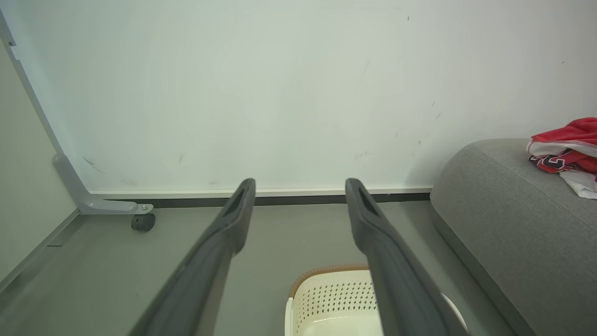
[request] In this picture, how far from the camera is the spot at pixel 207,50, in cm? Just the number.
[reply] 51.9
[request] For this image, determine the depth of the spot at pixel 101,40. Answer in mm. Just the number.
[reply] 478
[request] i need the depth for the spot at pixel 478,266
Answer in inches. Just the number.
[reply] 21.2
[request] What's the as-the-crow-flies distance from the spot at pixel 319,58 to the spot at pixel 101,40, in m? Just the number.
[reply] 0.505
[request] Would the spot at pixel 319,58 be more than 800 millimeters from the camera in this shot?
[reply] no
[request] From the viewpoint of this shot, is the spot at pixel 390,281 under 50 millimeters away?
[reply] no
